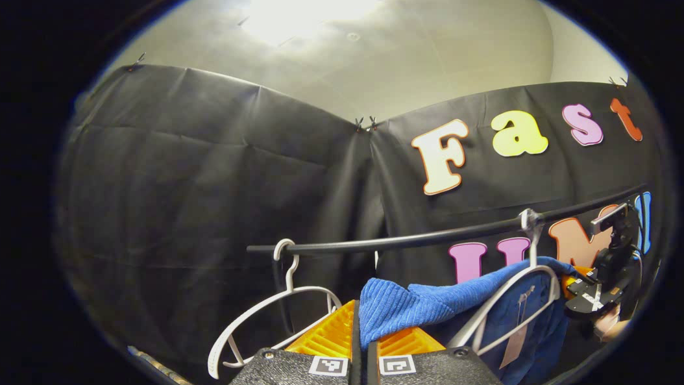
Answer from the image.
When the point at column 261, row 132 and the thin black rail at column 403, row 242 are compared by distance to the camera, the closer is the thin black rail at column 403, row 242.
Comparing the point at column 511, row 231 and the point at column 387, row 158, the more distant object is the point at column 387, row 158.
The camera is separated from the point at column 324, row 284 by 639 mm.
